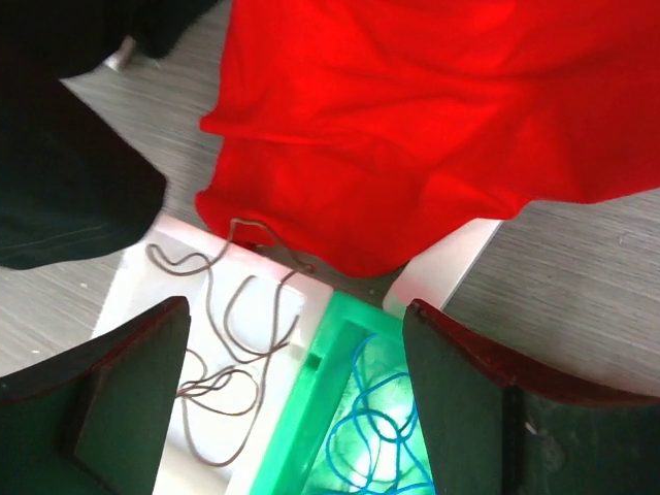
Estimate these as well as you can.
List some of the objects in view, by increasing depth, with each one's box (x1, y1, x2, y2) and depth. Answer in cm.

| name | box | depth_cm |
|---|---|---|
| green plastic bin | [251, 293, 429, 495] | 22.1 |
| white plastic bin | [93, 216, 333, 495] | 25.4 |
| blue string | [320, 334, 434, 495] | 27.1 |
| brown string | [146, 219, 314, 467] | 31.5 |

